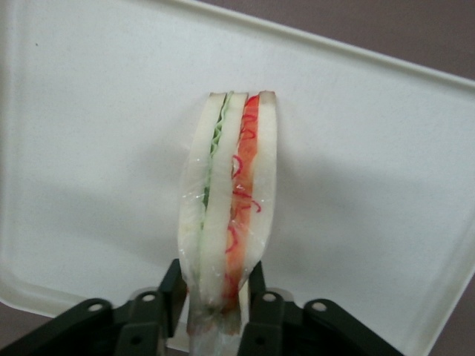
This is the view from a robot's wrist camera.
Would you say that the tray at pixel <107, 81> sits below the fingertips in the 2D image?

No.

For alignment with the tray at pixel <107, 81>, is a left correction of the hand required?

Yes.

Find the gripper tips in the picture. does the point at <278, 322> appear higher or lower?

Lower.

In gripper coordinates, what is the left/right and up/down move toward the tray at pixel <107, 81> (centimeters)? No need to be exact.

Left 8 centimeters, up 12 centimeters.

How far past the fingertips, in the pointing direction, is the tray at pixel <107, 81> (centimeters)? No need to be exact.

Approx. 6 centimeters.

